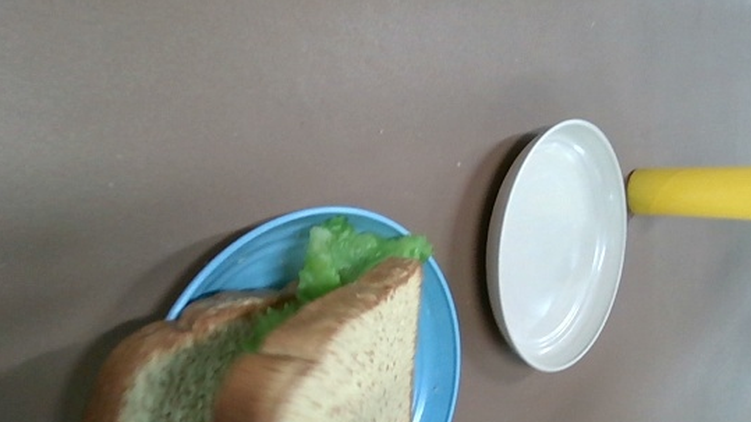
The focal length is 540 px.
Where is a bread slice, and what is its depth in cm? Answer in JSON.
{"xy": [149, 408], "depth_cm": 19.9}
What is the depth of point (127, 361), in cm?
20.5
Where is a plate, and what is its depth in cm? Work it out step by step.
Location: (555, 251)
Edge pixels: (537, 368), (576, 120)
Apparent size = √((576 - 537)² + (368 - 120)²) = 251 px
Actual size ≈ 19.9 cm
Distance from the camera = focal length × actual size / apparent size = 540 × 19.9 / 251 = 42.8 cm
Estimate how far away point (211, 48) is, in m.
0.24
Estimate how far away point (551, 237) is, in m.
0.46
